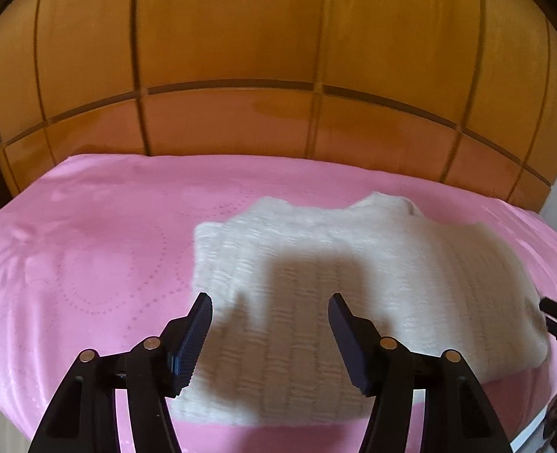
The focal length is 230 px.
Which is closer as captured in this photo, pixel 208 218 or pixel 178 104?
pixel 208 218

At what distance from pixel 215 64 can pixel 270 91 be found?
12.6cm

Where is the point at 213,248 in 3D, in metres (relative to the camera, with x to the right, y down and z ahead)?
(-0.065, 0.022, 0.226)

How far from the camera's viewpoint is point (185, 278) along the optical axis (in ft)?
0.745

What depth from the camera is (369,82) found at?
1.322 feet

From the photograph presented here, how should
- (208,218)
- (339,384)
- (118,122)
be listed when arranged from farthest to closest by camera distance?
(118,122) → (208,218) → (339,384)

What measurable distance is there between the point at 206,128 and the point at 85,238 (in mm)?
336

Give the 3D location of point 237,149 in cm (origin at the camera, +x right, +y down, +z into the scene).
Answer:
(-9.0, -17.4, 49.9)

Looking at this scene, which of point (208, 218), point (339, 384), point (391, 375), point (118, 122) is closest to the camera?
point (391, 375)

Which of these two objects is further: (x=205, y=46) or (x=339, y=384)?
(x=205, y=46)

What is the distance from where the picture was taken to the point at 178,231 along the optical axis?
0.282 m

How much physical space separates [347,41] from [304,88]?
0.145 metres

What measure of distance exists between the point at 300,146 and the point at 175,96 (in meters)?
0.299

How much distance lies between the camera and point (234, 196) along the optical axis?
0.359 meters

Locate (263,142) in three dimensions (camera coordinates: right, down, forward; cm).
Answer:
(-3.2, -18.5, 49.3)

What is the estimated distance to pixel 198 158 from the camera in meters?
0.471

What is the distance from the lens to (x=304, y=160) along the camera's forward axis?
19.80 inches

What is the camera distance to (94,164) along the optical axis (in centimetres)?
42.1

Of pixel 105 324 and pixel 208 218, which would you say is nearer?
pixel 105 324

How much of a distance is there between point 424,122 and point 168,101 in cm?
58.9

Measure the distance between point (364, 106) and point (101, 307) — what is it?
0.570m

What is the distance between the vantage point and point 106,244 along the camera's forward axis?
0.247 metres

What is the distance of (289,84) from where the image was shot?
1.356 feet
